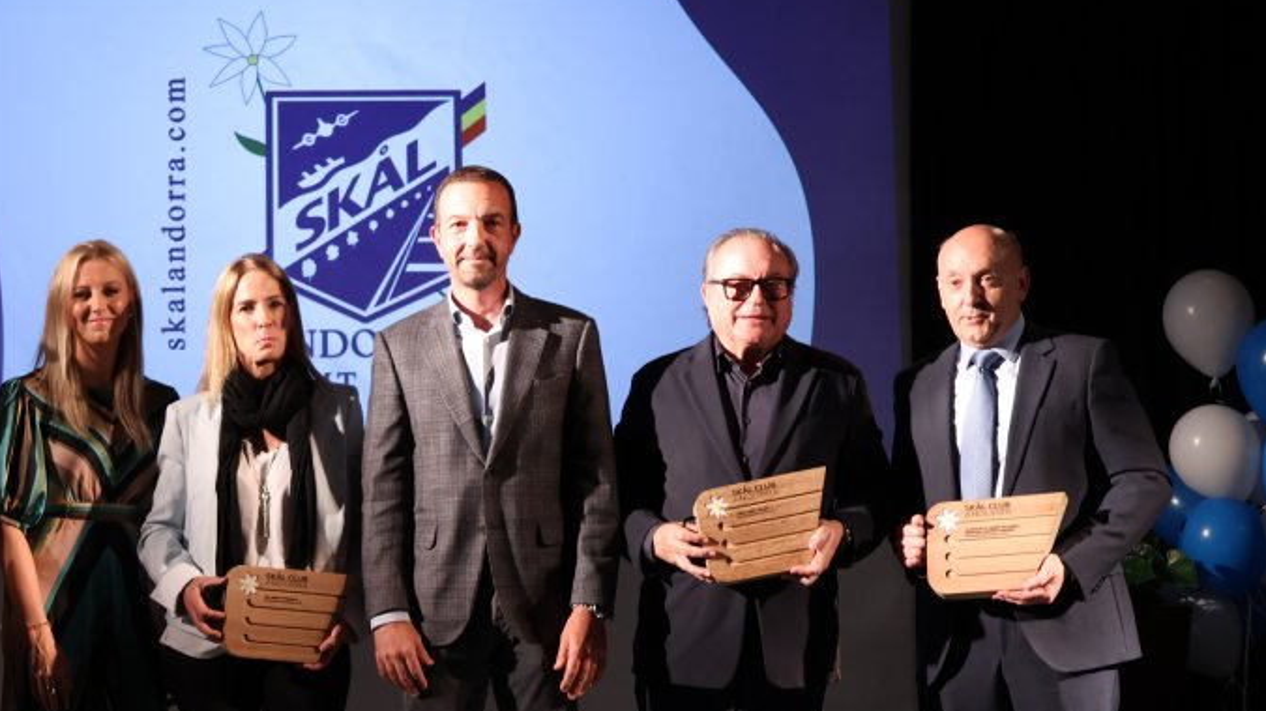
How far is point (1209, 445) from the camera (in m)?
5.809
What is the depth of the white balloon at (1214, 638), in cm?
586.7
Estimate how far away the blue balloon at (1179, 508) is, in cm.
590.2
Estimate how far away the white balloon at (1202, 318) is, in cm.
596.1
